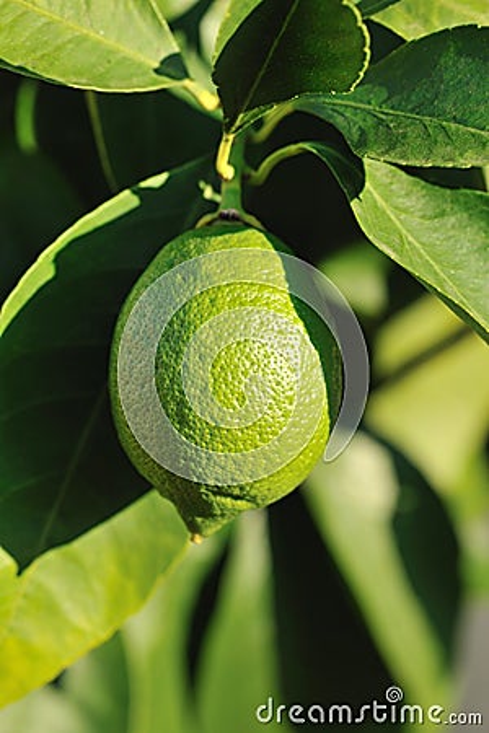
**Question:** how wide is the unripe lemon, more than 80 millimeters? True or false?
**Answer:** false

